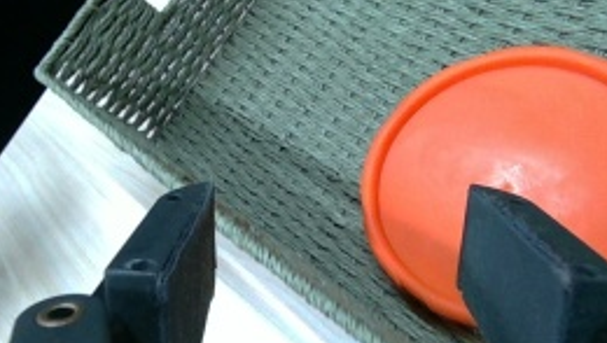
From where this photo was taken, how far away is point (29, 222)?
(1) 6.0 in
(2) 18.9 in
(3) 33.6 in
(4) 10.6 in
2
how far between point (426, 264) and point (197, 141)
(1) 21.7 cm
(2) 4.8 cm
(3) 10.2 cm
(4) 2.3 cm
1
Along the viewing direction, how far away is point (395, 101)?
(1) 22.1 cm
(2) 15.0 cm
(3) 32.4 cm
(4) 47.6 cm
3
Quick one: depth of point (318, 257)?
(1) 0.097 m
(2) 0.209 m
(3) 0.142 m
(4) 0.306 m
4
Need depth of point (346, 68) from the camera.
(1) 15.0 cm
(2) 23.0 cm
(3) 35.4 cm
3
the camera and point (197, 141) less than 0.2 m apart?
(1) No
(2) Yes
1
